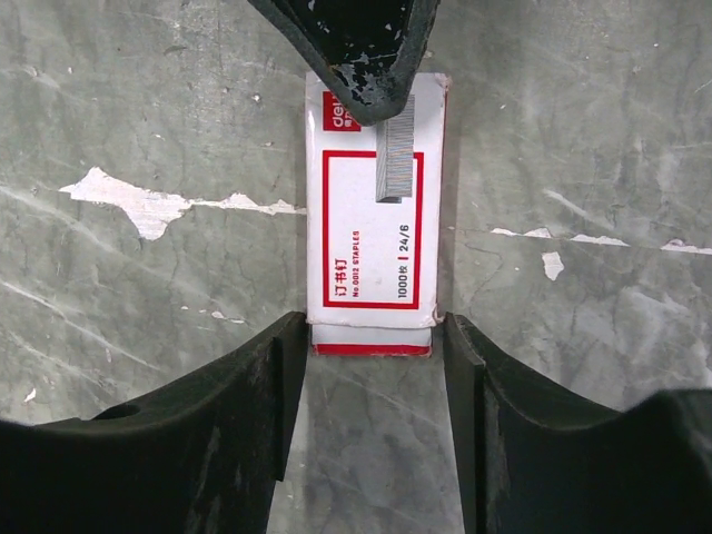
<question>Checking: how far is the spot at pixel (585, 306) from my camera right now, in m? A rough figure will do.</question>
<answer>0.15m.</answer>
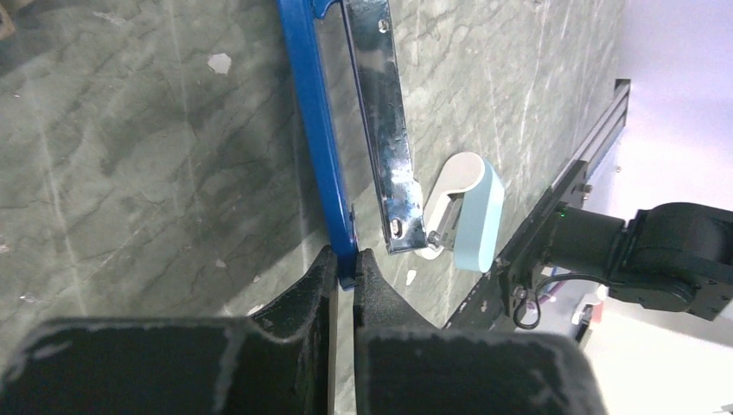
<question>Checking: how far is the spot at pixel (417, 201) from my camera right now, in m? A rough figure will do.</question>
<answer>0.14m.</answer>
